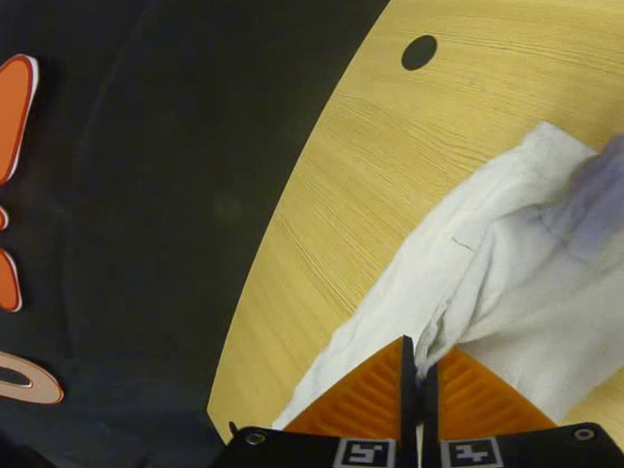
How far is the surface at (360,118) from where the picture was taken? 44.2 cm
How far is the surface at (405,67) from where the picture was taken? 39.0 cm
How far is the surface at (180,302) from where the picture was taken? 57.1 cm
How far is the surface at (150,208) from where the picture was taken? 44.6 cm
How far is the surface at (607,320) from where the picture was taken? 14.8 cm
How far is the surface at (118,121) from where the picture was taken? 35.1 cm
